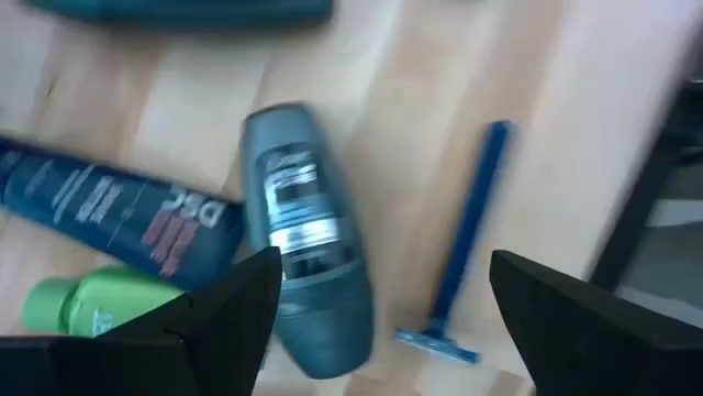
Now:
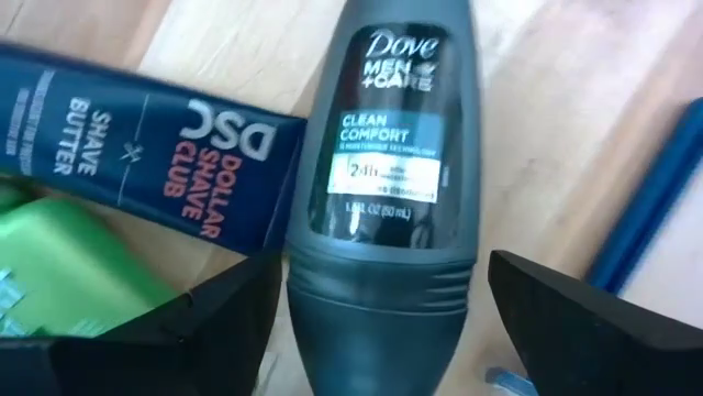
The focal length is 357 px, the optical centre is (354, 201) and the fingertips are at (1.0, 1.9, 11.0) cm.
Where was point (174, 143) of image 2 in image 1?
[155, 210]
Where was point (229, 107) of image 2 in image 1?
[194, 191]
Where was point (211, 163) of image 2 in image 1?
[178, 224]
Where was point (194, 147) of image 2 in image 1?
[168, 214]
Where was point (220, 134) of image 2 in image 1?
[187, 207]
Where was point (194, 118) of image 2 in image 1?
[172, 197]
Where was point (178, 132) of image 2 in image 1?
[157, 206]
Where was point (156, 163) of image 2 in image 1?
[144, 224]
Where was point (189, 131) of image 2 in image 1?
[167, 204]
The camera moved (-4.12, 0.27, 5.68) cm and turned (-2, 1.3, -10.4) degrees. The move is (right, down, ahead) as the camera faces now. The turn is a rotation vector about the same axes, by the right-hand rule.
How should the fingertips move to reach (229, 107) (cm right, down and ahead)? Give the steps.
Same point in image 1: (194, 191)
Lens distortion: small
Corrected for the turn = (194, 191) rotated by (2, -1.3, 10.4) degrees = (189, 149)
Parallax in y = 149 - 107 = 42 px
Pixels from centre = 149 - 201 = -52 px
Depth = (focal length * move down - pixels from centre * move ahead) / parallax = (357 * 0.27 - (-52) * 5.68) / 42 = (96.39 - (-295.36)) / 42 = 391.75 / 42 = 9.3 cm
Right of the camera = (x - centre x) * depth / focal length = (229 - 354) * 9.3 / 357 = -3.3 cm
Down from the camera = (y - centre y) * depth / focal length = (107 - 201) * 9.3 / 357 = -2.4 cm
Offset = (right, down, depth) - fingertips = (-3.3, -2.4, 9.3) - (1.0, 1.9, 11.0) = (-4.3, -4.3, -1.7) cm
Between the fingers? no
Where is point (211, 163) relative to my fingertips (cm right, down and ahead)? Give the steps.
Same point in image 1: (178, 224)
Lens distortion: small
Corrected for the turn = (178, 224) rotated by (2, -1.3, 10.4) degrees = (168, 179)
Parallax in x = 168 - 211 = -43 px
Pixels from centre = 168 - 354 = -186 px
Depth = (focal length * move right - pixels from centre * move ahead) / parallax = (357 * (-4.12) - (-186) * 5.68) / (-43) = (-1470.84 - (-1056.48)) / (-43) = -414.36 / (-43) = 9.6 cm
Right of the camera = (x - centre x) * depth / focal length = (211 - 354) * 9.6 / 357 = -3.8 cm
Down from the camera = (y - centre y) * depth / focal length = (163 - 201) * 9.6 / 357 = -1.0 cm
Offset = (right, down, depth) - fingertips = (-3.8, -1.0, 9.6) - (1.0, 1.9, 11.0) = (-4.8, -2.9, -1.4) cm
Between the fingers? no
